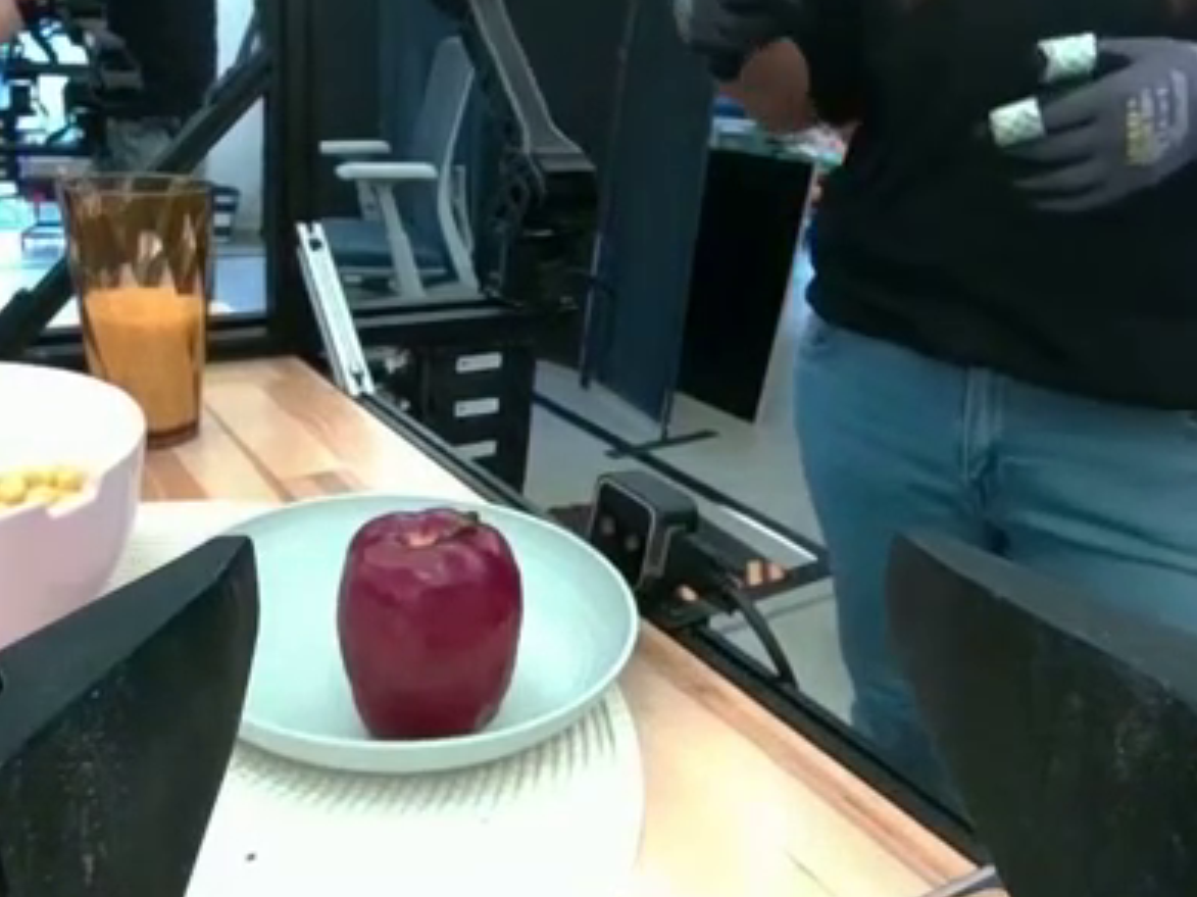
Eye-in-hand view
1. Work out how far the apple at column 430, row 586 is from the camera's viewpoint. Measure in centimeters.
About 32.5 centimetres.
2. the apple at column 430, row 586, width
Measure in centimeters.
6.2 centimetres wide.
